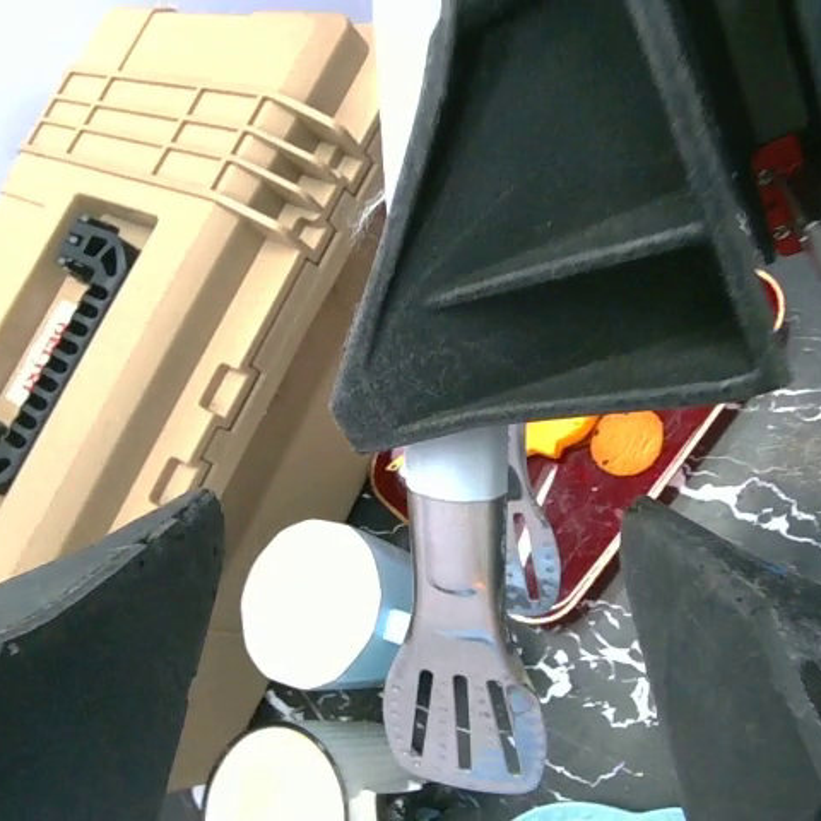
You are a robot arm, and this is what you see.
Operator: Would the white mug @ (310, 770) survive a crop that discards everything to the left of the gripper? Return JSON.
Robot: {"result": "no"}
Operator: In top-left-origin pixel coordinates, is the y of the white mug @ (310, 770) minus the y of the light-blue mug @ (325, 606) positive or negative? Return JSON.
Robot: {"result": "positive"}
